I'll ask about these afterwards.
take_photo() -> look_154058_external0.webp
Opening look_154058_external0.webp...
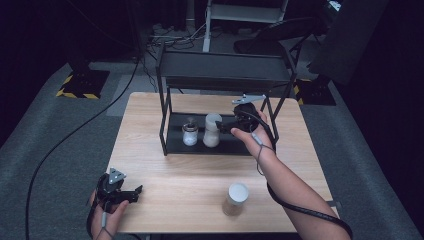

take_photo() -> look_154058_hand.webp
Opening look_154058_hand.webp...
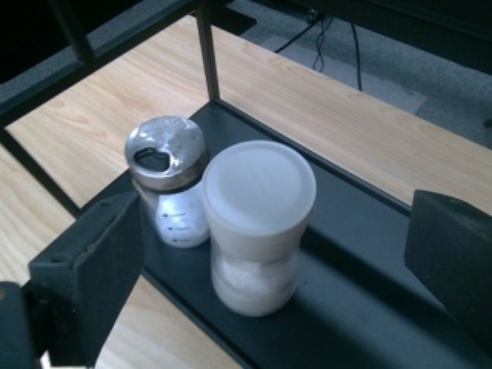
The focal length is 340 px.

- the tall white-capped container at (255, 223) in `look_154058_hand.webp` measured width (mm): 46
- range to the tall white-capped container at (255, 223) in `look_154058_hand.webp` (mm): 149
